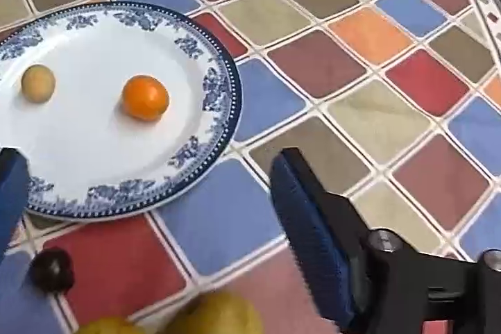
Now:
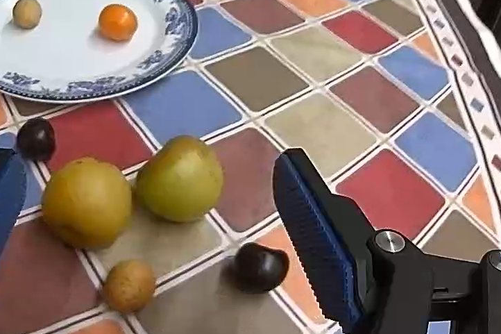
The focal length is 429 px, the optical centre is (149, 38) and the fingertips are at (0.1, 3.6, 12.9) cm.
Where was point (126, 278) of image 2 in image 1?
out of view
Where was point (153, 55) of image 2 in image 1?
[188, 146]
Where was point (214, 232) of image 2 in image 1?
out of view
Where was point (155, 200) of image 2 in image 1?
out of view
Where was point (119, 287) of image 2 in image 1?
out of view
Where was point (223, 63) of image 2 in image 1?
[271, 146]
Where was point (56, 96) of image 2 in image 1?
[73, 212]
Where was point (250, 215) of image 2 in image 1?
out of view
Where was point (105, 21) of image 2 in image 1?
[129, 98]
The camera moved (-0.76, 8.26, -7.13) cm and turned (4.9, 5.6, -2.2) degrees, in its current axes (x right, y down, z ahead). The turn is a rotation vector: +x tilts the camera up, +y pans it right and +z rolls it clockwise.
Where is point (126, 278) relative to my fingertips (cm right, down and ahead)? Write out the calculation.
Match in image 1: out of view, so can't triangulate
Depth ≈ 18.6 cm
Right of the camera ≈ -1.1 cm
Down from the camera ≈ 11.7 cm
From the fingertips = (right, down, depth) - fingertips = (-1.1, 11.7, 18.6) - (0.1, 3.6, 12.9) = (-1.2, 8.1, 5.7) cm
Would the fingertips close on that exact spot? no
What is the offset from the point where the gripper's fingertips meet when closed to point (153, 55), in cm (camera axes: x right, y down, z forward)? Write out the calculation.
Match in image 1: (188, 146)
Lens distortion: small
Without the rotation = (188, 146) rotated by (-4.9, -5.6, 2.2) degrees = (141, 186)
Shift in y = 186 - 55 = 131 px
Pixels from centre = 186 - 38 = 148 px
Depth = (focal length × move down - pixels from centre × move ahead) / shift = (429 × 8.26 - 148 × (-7.13)) / 131 = (3543.54 - (-1055.24)) / 131 = 4598.78 / 131 = 35.1 cm
Right of the camera = (x - centre x) × depth / focal length = (153 - 149) × 35.1 / 429 = 0.3 cm
Down from the camera = (y - centre y) × depth / focal length = (55 - 38) × 35.1 / 429 = 1.4 cm
From the fingertips = (right, down, depth) - fingertips = (0.3, 1.4, 35.1) - (0.1, 3.6, 12.9) = (0.2, -2.2, 22.2) cm
Would the fingertips close on that exact spot? no
